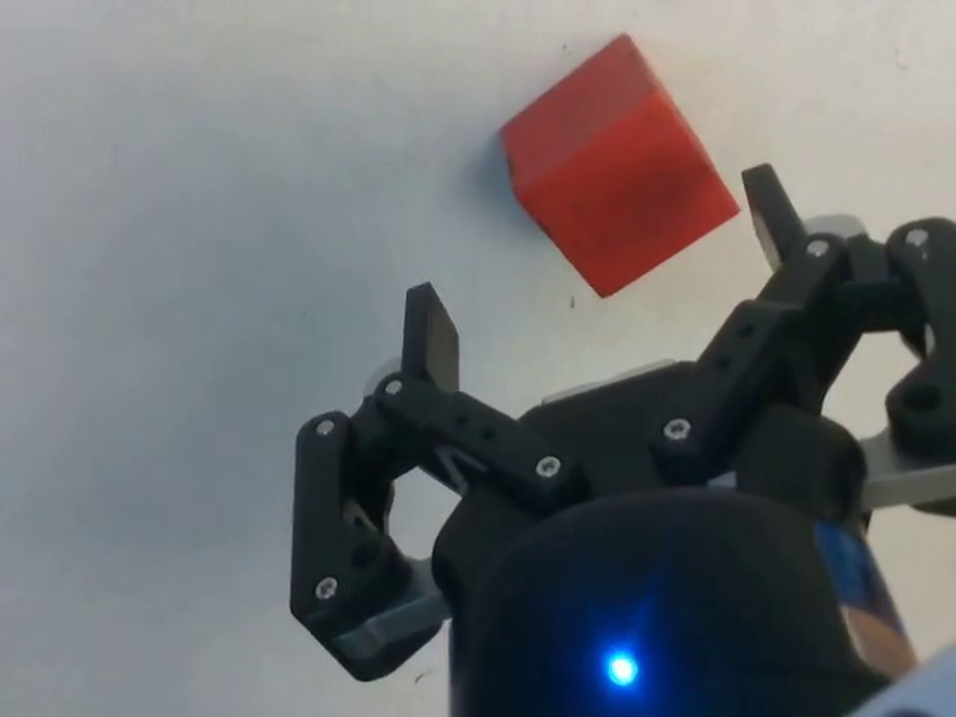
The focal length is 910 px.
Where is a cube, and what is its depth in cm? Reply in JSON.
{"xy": [619, 166], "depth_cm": 25.5}
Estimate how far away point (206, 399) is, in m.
0.368
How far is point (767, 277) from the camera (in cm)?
34.5
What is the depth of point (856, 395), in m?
0.385
